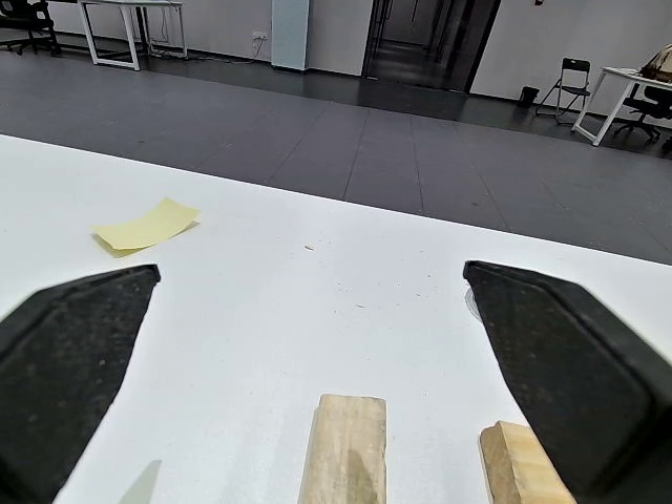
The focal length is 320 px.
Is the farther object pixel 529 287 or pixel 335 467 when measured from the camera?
pixel 335 467

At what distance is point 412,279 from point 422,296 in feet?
0.080

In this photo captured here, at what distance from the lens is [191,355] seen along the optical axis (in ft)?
0.701

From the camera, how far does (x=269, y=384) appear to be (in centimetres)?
20.3

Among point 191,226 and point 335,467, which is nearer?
point 335,467

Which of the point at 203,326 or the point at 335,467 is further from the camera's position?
the point at 203,326

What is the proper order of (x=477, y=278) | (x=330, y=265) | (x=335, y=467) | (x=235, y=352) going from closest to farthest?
(x=477, y=278)
(x=335, y=467)
(x=235, y=352)
(x=330, y=265)

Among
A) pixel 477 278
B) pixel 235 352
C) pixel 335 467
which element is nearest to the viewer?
pixel 477 278

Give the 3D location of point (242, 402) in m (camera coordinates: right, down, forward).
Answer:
(-0.054, 0.085, 0.192)

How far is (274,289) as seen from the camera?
0.275m

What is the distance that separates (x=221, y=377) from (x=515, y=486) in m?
0.170

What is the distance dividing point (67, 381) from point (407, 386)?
19.2cm

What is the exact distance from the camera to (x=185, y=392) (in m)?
0.193

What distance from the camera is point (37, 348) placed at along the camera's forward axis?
0.056 meters

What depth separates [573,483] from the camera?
5.8 cm

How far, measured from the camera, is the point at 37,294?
63 millimetres

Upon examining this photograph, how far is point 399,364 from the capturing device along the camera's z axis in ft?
0.745

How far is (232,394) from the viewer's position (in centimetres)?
19.6

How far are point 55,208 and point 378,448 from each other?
1.282 feet

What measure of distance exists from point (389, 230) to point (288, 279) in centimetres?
15.2

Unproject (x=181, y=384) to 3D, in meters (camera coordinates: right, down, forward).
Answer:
(-0.092, 0.076, 0.197)

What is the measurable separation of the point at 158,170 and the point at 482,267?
0.460 meters

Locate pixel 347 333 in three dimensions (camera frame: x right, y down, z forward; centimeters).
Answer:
(1.2, 5.5, 24.5)
